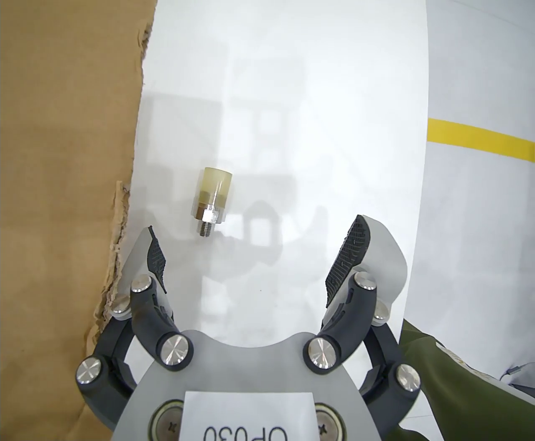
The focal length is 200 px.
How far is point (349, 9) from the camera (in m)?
0.180
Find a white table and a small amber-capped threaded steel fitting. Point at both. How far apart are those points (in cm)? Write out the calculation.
White table: at (292, 83), depth ≈ 18.5 cm
Small amber-capped threaded steel fitting: at (212, 200), depth ≈ 17.6 cm
Offset in the image plane ≈ 13.6 cm
Depth offset = 18.5 − 17.6 = 0.9 cm
Total distance = √(offset in the image plane² + depth offset²) = √(13.6² + 0.9²) = 13.6 cm
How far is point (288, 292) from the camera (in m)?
0.194
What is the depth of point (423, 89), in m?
0.184
